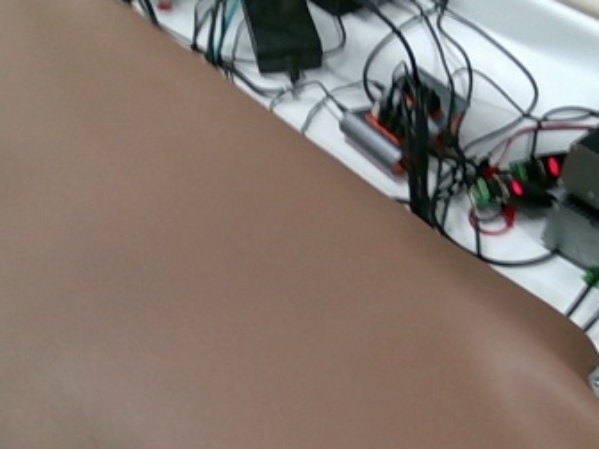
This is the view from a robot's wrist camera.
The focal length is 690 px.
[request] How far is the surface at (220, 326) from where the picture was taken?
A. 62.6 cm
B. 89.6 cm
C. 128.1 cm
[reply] A
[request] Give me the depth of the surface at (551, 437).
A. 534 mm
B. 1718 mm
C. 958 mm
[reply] A
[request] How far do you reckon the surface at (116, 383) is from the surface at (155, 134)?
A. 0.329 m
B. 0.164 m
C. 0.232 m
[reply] A
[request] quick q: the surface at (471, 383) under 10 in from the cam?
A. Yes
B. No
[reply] B
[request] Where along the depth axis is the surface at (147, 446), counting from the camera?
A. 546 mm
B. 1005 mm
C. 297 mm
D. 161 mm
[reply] A
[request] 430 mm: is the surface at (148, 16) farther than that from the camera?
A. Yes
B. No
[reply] A
